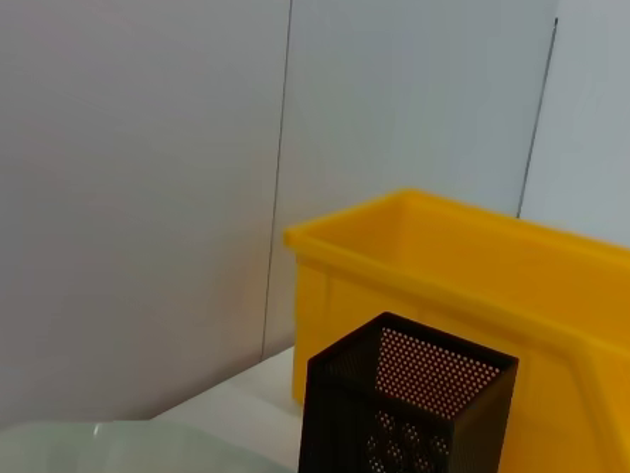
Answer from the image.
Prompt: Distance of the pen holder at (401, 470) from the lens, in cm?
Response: The range from the camera to the pen holder at (401, 470) is 36.4cm.

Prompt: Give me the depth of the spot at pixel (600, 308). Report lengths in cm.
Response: In this image, the depth of the spot at pixel (600, 308) is roughly 53.4cm.

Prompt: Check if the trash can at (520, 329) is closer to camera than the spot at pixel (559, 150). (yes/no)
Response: Yes.

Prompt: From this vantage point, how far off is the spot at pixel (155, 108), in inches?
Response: From where the picture was taken, the spot at pixel (155, 108) is about 18.1in away.

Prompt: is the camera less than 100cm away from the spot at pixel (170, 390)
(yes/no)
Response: Yes.

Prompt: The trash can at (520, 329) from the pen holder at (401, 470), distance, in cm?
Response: The segment joining the trash can at (520, 329) and the pen holder at (401, 470) has a length of 10.4cm.

